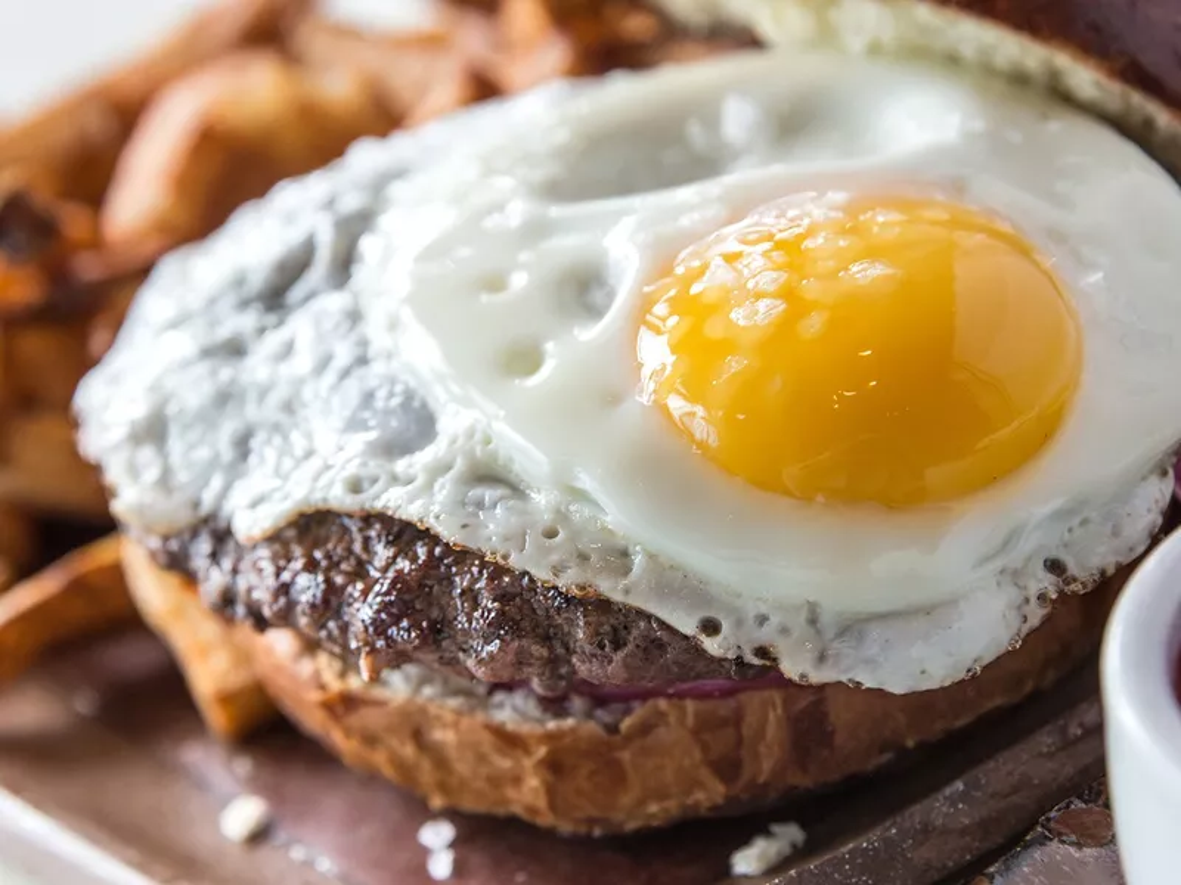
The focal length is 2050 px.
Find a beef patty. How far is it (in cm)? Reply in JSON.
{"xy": [431, 605], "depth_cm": 19.2}
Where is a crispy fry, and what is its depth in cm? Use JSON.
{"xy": [231, 142], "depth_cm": 28.4}
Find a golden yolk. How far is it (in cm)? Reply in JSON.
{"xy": [864, 348], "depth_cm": 18.4}
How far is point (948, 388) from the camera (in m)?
0.183
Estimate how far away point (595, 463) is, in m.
0.187
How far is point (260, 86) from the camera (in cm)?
29.1
